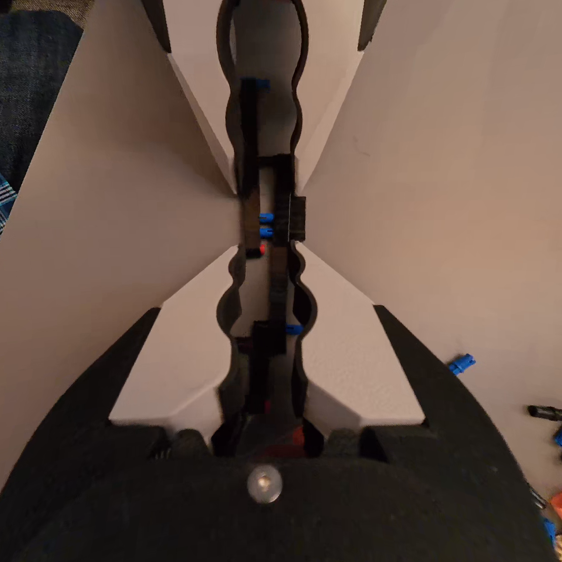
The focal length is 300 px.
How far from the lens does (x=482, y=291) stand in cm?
14.9

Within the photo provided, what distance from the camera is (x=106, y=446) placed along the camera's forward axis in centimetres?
5.7

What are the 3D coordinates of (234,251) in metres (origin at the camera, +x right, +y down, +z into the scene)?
(-0.020, -0.012, 0.123)

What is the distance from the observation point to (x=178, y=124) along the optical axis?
0.170m

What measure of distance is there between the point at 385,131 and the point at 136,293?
16.0cm

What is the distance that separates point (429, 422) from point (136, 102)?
21.1cm

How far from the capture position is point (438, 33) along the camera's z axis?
0.172 m

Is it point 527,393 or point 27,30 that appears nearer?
point 527,393

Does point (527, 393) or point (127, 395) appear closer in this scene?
point (127, 395)

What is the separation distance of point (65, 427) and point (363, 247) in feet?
0.447

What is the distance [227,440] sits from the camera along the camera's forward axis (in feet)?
0.461

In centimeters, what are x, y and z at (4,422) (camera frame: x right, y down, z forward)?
(-14.0, 7.2, 14.6)

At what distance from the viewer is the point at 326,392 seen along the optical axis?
2.72 inches

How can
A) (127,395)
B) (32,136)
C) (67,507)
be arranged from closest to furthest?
1. (67,507)
2. (127,395)
3. (32,136)

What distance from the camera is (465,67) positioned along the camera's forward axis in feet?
0.551

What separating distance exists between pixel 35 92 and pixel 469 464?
28.3 centimetres

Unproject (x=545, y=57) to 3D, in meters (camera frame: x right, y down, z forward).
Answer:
(0.143, -0.121, 0.167)

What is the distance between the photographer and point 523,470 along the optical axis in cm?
13.5

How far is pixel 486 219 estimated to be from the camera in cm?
15.4

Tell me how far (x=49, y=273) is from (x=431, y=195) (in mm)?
209

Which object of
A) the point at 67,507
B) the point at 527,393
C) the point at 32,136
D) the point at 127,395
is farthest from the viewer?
the point at 32,136

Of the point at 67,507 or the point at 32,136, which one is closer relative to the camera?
the point at 67,507

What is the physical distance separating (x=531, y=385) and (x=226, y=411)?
0.474 ft
